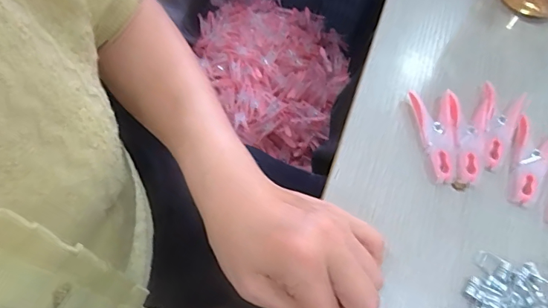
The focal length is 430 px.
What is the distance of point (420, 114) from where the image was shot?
0.342 metres

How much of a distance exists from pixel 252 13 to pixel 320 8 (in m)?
0.218

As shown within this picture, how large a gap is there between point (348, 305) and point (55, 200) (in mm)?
170

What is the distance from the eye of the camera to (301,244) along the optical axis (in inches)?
9.49

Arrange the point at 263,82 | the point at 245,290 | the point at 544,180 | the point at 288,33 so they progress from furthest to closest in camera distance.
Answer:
the point at 288,33 → the point at 263,82 → the point at 544,180 → the point at 245,290

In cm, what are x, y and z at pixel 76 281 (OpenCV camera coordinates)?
(-11.9, 7.7, 27.0)

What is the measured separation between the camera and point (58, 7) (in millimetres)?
238

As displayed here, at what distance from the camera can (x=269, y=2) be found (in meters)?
1.192

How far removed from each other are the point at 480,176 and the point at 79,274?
29.0cm

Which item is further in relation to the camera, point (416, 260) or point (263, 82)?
point (263, 82)

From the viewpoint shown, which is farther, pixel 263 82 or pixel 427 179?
pixel 263 82

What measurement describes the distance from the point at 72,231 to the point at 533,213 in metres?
0.319

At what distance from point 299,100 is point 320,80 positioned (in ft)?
0.308

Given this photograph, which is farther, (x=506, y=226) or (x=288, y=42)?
(x=288, y=42)

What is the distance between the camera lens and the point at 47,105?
0.222 metres

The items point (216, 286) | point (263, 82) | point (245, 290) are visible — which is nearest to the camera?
point (245, 290)

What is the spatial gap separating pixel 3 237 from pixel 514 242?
0.320 meters

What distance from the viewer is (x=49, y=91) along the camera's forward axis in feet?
0.734

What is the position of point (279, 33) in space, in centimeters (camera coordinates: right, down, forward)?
(1.6, -29.6, 103.1)

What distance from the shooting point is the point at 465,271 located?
298 millimetres

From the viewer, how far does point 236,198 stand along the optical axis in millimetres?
272

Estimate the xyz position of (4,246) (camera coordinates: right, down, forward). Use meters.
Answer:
(-0.127, 0.043, 0.211)

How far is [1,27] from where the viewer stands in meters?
0.194
